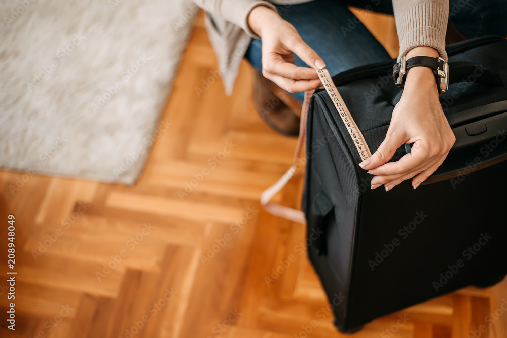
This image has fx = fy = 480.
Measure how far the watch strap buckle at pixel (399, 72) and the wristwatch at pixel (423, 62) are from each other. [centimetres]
3 centimeters
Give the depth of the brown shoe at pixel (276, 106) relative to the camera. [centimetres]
105 centimeters
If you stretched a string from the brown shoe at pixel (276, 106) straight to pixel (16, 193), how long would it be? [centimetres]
59 centimeters
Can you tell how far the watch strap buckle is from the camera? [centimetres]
58 centimeters
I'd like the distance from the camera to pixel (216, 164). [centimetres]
104 centimeters
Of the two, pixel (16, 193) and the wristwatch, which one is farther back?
pixel (16, 193)
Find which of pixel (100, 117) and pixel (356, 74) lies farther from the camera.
pixel (100, 117)
